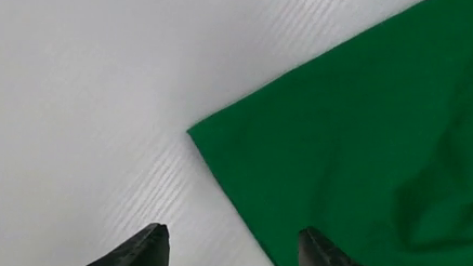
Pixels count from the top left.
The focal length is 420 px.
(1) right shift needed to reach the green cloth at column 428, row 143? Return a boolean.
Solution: True
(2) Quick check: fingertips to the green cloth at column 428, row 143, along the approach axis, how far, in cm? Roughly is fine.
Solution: Around 9 centimetres to go.
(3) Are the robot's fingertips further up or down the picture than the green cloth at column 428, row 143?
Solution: In the picture, the robot's fingertips appear further down.
